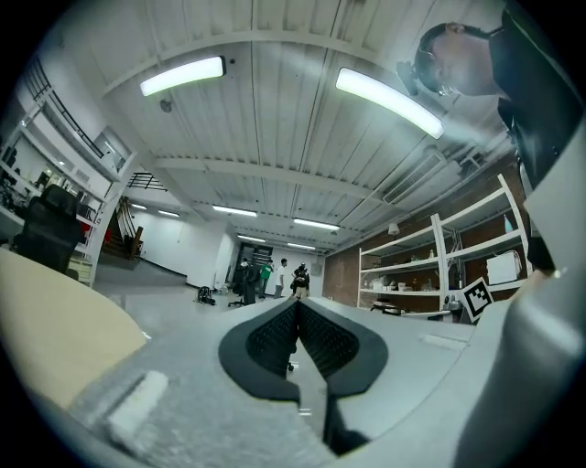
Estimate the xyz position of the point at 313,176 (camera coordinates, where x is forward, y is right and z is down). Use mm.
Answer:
(2390, 349, -997)

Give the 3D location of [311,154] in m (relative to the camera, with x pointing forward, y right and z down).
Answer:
(2.002, 0.275, -1.228)

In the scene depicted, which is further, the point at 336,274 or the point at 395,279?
the point at 336,274

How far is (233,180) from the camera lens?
2879mm

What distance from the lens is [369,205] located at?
9.794 feet

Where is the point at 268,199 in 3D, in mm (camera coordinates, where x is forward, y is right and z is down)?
(3472, -653, -830)

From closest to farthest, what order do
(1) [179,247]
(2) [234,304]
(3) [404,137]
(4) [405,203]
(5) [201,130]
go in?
(3) [404,137]
(5) [201,130]
(4) [405,203]
(2) [234,304]
(1) [179,247]

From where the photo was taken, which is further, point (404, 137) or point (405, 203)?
point (405, 203)

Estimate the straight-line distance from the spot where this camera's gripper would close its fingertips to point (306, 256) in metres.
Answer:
5.46

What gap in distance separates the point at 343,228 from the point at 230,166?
3648 mm

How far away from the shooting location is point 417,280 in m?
1.86

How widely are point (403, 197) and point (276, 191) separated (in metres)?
2.59

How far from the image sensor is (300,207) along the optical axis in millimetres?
3650

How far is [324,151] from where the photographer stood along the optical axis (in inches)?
75.32

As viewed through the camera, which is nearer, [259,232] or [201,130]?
[201,130]

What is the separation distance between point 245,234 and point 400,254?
5.07 m

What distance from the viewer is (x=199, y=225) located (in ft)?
14.91

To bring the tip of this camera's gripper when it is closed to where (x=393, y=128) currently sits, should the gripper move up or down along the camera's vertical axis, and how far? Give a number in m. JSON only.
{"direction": "up", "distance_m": 1.378}

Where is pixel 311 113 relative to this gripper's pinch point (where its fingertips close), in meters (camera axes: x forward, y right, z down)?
(1.280, 0.207, -1.507)

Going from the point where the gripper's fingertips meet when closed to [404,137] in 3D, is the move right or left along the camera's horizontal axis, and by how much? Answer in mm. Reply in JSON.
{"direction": "right", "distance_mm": 1465}

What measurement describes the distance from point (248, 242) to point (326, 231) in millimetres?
3007

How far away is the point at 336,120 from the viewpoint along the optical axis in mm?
1416

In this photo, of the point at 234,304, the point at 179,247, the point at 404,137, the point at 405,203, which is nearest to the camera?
the point at 404,137

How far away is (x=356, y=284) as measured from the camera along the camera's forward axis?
408.5 centimetres

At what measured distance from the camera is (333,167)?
2.19m

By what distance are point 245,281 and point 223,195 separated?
3.13m

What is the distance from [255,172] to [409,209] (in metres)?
3.08
